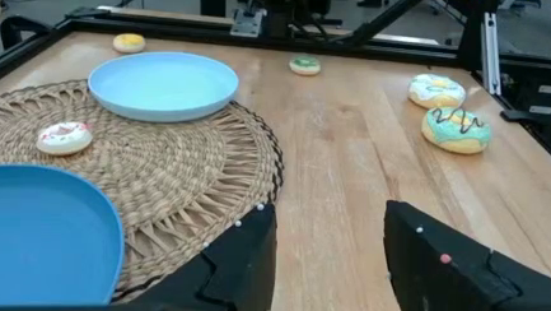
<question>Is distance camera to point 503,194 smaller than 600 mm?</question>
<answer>yes</answer>
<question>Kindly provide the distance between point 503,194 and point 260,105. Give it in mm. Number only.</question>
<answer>307</answer>
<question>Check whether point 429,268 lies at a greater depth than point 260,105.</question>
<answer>no</answer>
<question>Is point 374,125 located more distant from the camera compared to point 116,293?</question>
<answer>yes</answer>
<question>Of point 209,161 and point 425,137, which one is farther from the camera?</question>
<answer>point 425,137</answer>
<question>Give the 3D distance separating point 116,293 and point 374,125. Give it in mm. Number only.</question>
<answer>365</answer>
